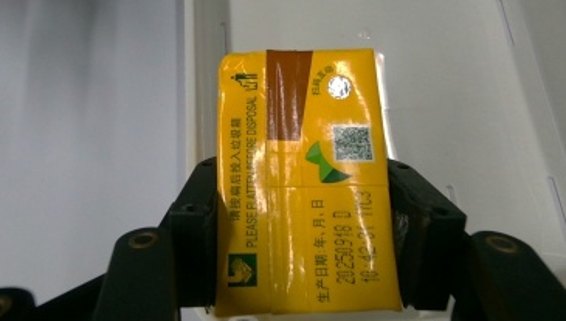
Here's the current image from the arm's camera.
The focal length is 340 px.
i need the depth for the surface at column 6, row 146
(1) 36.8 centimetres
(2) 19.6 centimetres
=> (2)
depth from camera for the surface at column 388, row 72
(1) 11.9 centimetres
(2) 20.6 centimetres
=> (2)
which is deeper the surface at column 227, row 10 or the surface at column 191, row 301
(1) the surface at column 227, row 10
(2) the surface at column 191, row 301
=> (1)
